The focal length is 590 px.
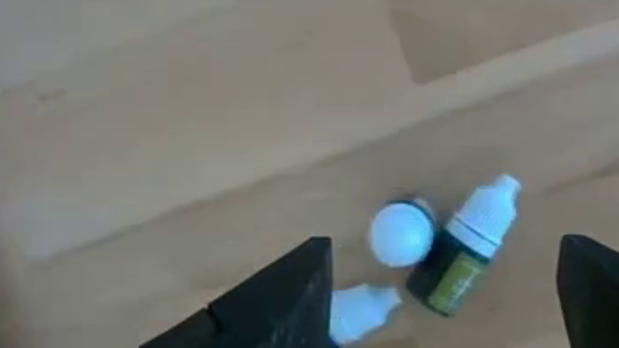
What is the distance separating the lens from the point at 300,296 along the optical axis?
3.19 inches

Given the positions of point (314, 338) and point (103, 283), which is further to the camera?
point (103, 283)

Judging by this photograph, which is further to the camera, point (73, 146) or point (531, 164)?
point (73, 146)

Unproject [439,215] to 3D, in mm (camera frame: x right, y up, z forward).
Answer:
(44, -14, 193)

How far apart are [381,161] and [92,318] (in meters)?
0.124

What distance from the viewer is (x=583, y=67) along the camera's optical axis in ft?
0.582

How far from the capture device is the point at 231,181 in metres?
0.211

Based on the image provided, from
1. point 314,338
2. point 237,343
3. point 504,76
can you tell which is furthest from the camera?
point 504,76

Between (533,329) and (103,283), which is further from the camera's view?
(103,283)

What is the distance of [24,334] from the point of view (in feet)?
0.778

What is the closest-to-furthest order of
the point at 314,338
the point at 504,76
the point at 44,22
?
1. the point at 314,338
2. the point at 504,76
3. the point at 44,22

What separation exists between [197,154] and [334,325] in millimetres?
77

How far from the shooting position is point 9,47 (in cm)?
22.8

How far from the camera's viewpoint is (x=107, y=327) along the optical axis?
0.748ft

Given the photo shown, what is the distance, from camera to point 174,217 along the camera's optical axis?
217 millimetres

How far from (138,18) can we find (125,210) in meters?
0.069

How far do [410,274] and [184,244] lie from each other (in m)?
0.082

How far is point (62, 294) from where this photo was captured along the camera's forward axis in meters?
0.232

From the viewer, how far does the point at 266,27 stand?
203 mm

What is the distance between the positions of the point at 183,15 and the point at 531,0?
11.9cm

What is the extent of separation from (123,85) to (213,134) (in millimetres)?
38

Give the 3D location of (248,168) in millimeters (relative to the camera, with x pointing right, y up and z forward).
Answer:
(-21, 2, 209)

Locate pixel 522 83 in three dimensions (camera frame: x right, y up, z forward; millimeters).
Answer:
(69, 29, 183)
